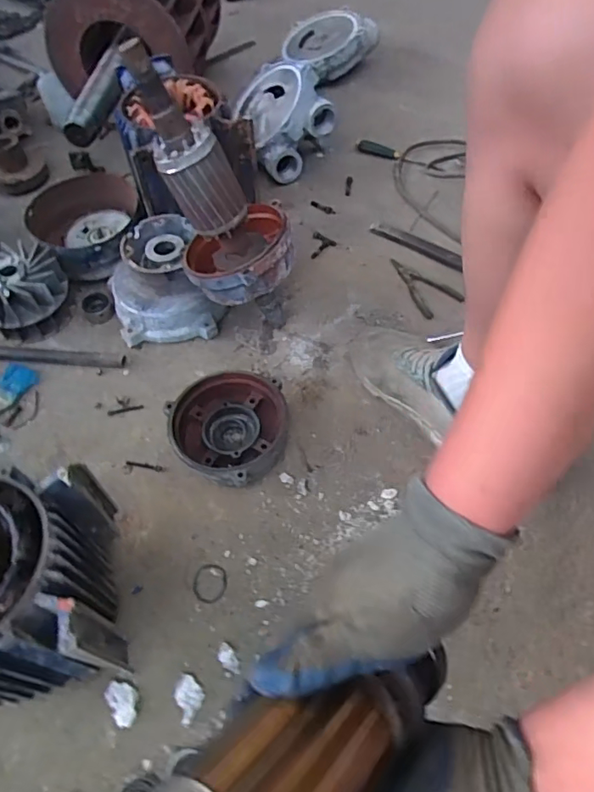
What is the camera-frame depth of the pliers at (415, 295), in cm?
93.6
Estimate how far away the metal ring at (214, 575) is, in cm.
65.3
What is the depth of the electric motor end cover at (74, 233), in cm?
93.2
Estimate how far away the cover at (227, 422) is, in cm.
75.7
